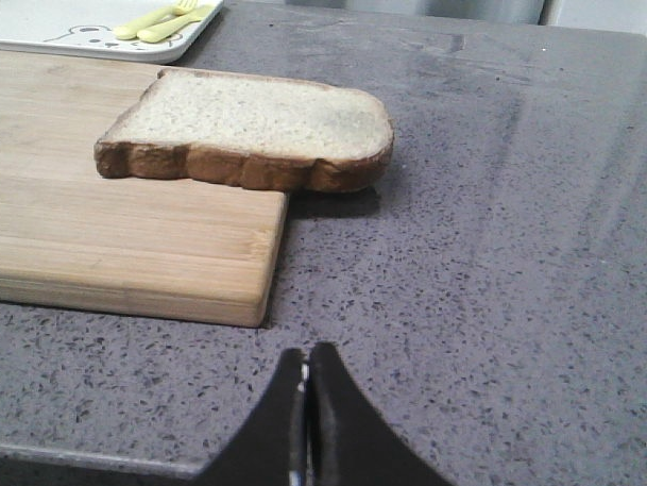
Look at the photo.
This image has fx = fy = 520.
Operator: The wooden cutting board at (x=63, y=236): left or right of the hand?
Robot: Left for the wooden cutting board.
Operator: How much should the claw move across and up or down to aim at the bread? Measure in inches.
Robot: 1.2 in to the left and 1.2 in up.
Operator: Ignoring left-right and up-down, how far ahead of the fingers along the approach axis is the wooden cutting board? Measure in inches.
Robot: 3.8 in ahead.
Operator: Would the gripper still be short of the bread after advancing 10 in in the direction it points? Write 1 for yes and 0 for no.
Robot: 0
